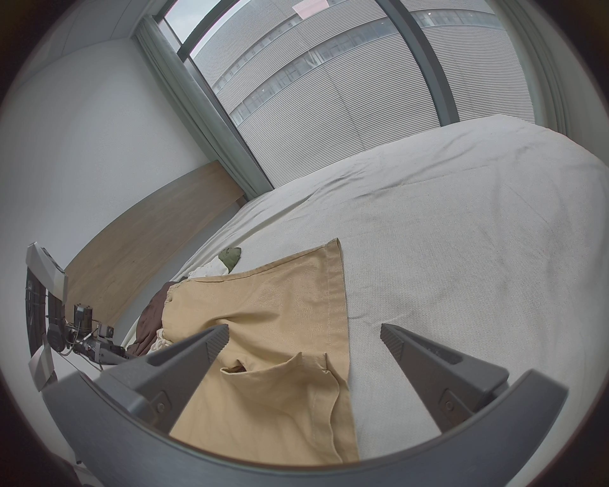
Looking at this photo, what's the depth of the spot at column 412, row 290?
It's about 6.0 inches away.
Depth check: which is nearer the camera, the spot at column 155, row 247 or the spot at column 333, row 203?
Pretty sure it's the spot at column 333, row 203.
Which sits closer to the camera, the spot at column 313, row 201 or the spot at column 277, row 129, in this frame?
Looks like the spot at column 313, row 201.
Can you tell how far the spot at column 371, row 235 is from the camera?
10.3 inches, roughly.
Next, the distance between the spot at column 427, row 295 and the spot at column 412, row 290.
Approximately 0.7 inches.
